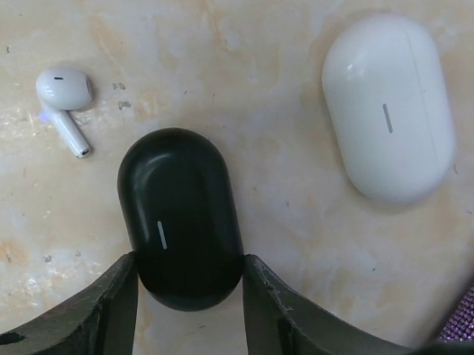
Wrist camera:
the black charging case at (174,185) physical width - 4 cm.
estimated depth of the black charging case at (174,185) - 13 cm.
